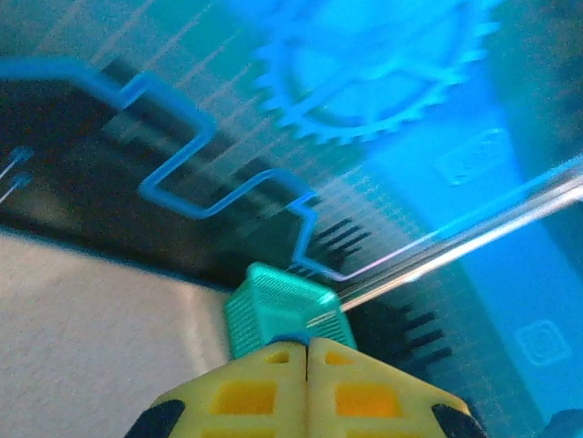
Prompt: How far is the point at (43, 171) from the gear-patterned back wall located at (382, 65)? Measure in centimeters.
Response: 41.7 cm

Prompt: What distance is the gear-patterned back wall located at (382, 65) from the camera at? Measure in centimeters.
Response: 46.2 cm

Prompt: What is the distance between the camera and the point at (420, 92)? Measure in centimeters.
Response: 51.6 cm

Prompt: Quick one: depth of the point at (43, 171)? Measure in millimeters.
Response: 462 mm

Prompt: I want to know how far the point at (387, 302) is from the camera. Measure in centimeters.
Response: 98.6 cm

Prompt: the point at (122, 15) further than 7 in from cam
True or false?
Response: true

